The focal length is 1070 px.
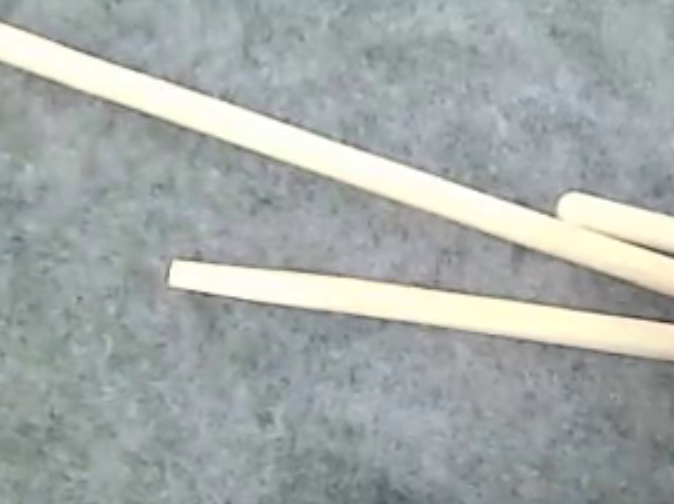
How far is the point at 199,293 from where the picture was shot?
167 millimetres

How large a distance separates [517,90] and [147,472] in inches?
3.46

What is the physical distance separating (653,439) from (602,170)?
4.5cm

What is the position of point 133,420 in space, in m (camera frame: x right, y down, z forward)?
(-0.031, 0.025, 0.158)

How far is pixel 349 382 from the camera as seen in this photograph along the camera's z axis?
163 millimetres

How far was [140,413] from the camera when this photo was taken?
159 millimetres

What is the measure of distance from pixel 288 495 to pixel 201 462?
0.046ft

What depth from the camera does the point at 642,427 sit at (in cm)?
16.4

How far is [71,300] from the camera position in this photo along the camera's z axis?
0.540 feet

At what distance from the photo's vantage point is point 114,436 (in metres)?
0.16

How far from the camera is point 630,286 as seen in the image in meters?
0.17

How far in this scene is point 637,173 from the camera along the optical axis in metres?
0.18

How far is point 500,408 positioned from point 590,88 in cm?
5.8

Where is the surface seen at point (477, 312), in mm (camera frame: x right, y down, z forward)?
(22, 9, 167)

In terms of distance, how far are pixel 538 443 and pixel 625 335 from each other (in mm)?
22

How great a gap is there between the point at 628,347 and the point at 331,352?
1.80 inches

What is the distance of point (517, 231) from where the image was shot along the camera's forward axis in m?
0.17

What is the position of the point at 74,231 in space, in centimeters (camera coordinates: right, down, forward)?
(-4.2, -0.3, 16.9)
